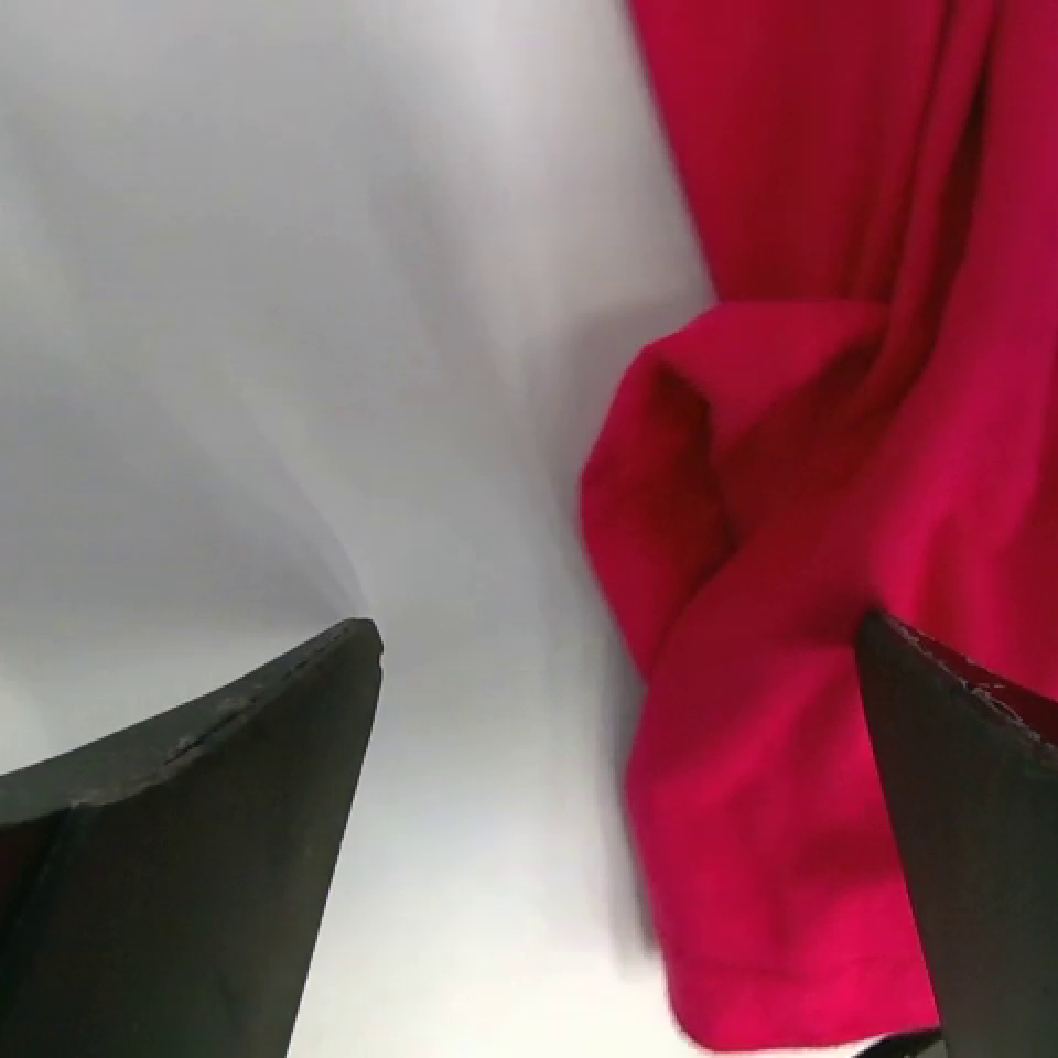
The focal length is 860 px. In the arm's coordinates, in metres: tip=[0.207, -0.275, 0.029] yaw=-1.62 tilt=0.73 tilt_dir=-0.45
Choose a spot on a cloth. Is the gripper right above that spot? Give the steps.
Cloth: pixel (986, 397)
Where the gripper would land: (580, 604)
Offset right in the image ≈ 0.056 m
Offset up in the image ≈ 0.041 m
Image right, in the arm's axes = (cos(yaw), sin(yaw)) = (cos(-1.62), sin(-1.62)) = (-0.049, -0.999)
Image up, in the arm's axes = (-sin(yaw), cos(yaw)) = (0.999, -0.049)
Move = offset right · image right + offset up · image up = 0.056 · (-0.049, -0.999) + 0.041 · (0.999, -0.049) = (0.038, -0.058) m
New position = tip + move = (0.207, -0.275) + (0.038, -0.058) = (0.245, -0.333) m
Length of the move = √(0.038² + (-0.058)²) = 0.069 m
Lined up (within 0.02 m)? 0.069 ≥ 0.02, so no
